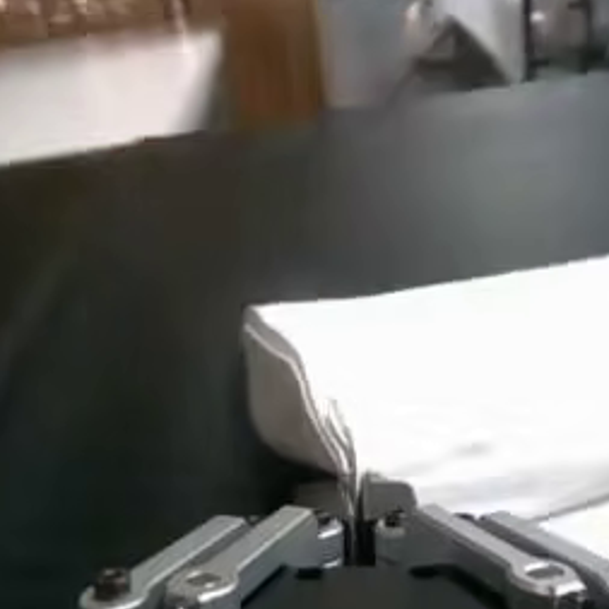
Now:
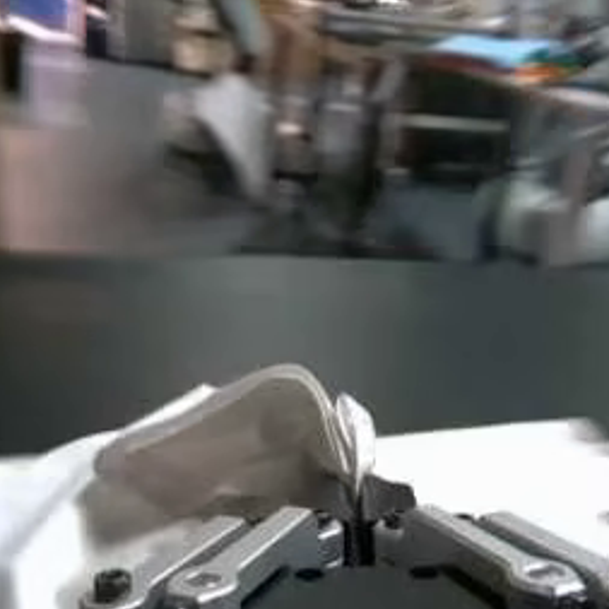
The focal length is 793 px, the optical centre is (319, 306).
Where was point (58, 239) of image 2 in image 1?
hidden
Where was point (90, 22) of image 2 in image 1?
out of view
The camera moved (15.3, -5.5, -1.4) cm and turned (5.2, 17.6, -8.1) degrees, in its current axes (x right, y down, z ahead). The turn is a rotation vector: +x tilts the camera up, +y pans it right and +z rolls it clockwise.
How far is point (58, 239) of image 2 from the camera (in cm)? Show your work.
In image 1: hidden, so can't triangulate
Estimated depth ≈ 274.9 cm
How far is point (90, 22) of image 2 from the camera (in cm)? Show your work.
In image 1: out of view, so can't triangulate
Estimated depth ≈ 625.3 cm
